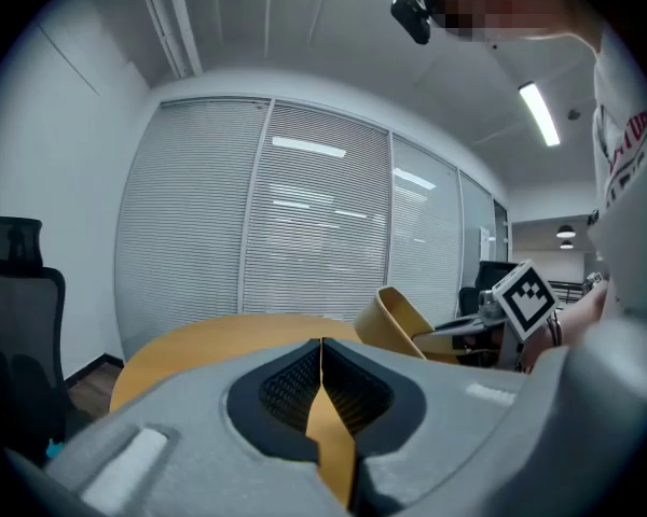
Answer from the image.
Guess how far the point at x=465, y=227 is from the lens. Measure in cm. 158.2cm
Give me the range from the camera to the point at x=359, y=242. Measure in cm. 121.9cm
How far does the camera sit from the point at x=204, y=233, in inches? 36.9in
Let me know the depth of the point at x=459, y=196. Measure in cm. 155.9cm
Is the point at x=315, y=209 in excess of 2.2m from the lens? no
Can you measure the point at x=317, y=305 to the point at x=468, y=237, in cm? 198.4cm
